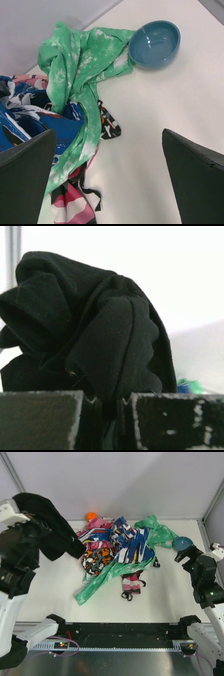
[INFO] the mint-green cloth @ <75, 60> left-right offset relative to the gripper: 8.9 cm left.
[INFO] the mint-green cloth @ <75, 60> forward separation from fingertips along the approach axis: 32.7 cm.
